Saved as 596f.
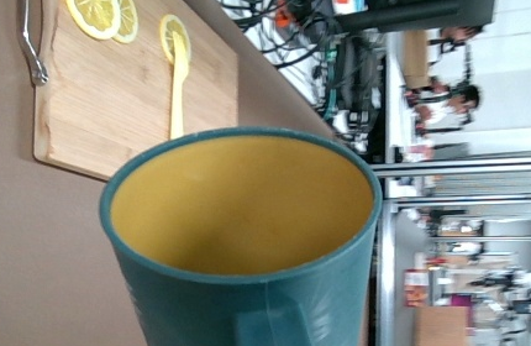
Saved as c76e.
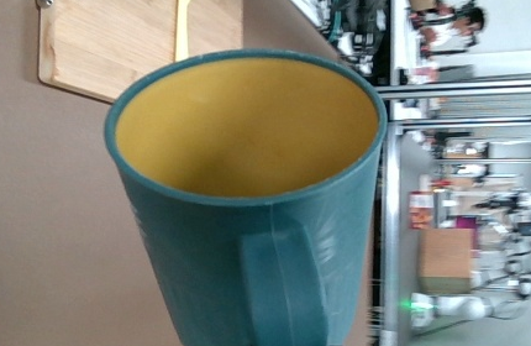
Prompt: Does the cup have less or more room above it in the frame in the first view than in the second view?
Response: more

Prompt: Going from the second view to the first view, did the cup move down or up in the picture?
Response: down

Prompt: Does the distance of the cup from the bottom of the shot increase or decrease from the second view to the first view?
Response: decrease

